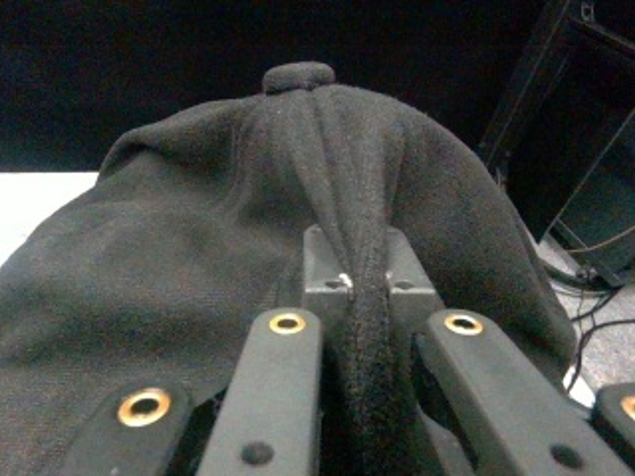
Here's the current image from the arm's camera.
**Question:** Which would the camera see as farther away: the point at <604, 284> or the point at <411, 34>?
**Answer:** It's the point at <604, 284>.

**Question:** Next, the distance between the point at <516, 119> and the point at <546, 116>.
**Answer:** I'd say 0.09 m.

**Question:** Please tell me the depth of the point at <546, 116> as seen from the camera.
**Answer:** Its depth is about 1.33 m.

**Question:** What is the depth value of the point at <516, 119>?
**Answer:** Somewhere near 1.39 m.

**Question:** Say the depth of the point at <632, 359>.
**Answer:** 1.36 m or so.

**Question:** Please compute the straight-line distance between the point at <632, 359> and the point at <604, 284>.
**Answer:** roughly 0.31 m

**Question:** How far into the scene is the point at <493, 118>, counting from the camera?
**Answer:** Looks like 1.46 m.

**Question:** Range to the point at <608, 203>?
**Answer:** Maybe 1.34 m.

